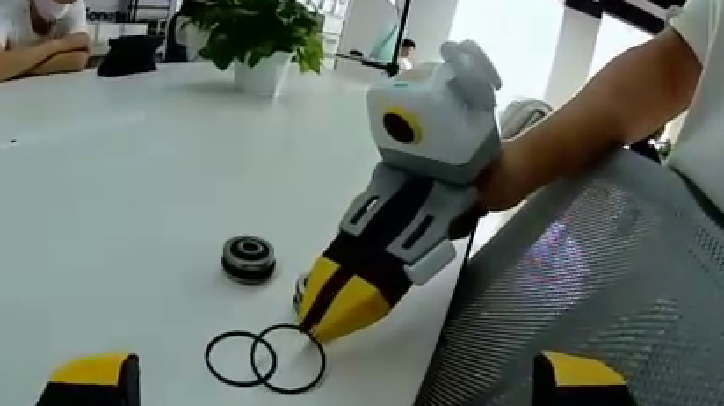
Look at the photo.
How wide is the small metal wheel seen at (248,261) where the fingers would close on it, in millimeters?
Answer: 41 mm
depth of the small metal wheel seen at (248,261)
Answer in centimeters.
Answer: 26.7 cm
